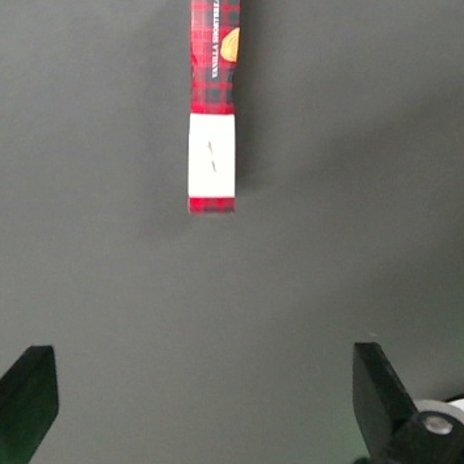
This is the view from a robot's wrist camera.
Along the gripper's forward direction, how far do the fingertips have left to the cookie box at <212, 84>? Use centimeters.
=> Around 27.1 centimeters.
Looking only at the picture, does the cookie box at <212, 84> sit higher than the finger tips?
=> Yes.
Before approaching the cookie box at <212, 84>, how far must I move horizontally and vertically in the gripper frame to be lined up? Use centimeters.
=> Left 0.7 centimeters and up 9.0 centimeters.
